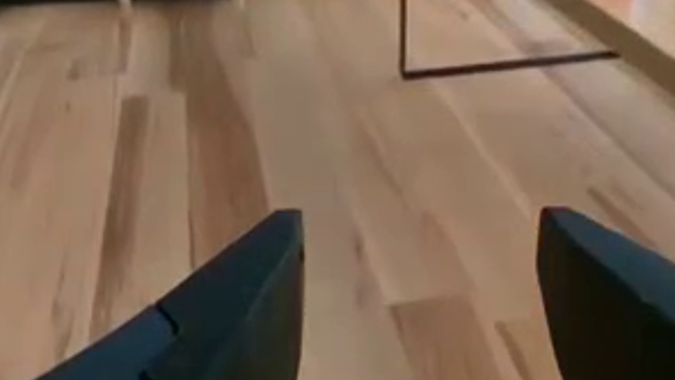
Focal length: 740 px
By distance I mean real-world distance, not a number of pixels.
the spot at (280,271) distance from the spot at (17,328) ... 295 mm
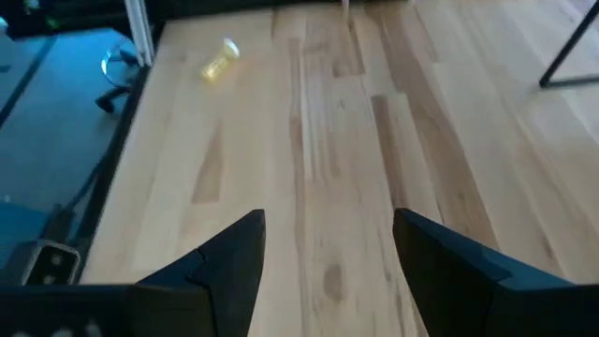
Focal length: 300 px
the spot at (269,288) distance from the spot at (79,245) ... 207 mm
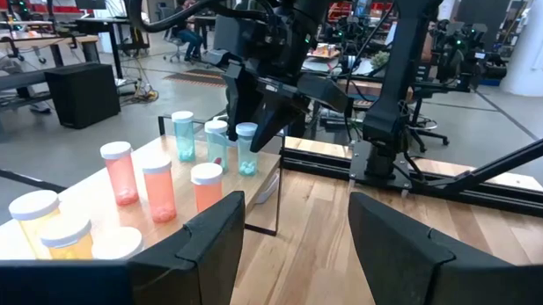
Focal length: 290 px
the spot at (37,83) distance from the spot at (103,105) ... 606 mm
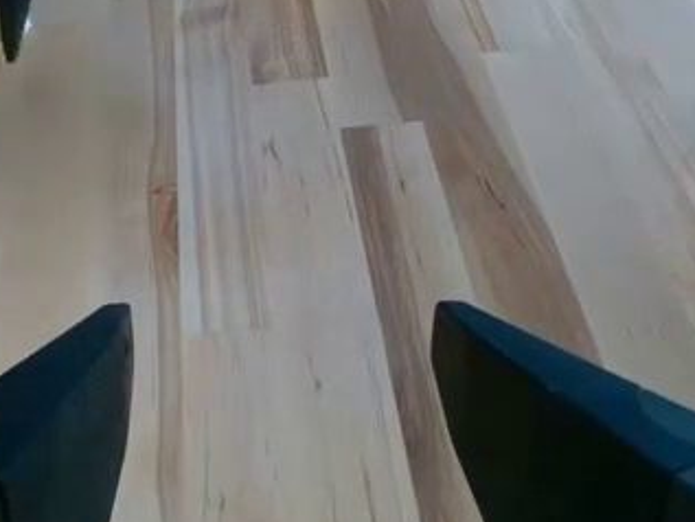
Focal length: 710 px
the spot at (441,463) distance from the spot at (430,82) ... 210 mm
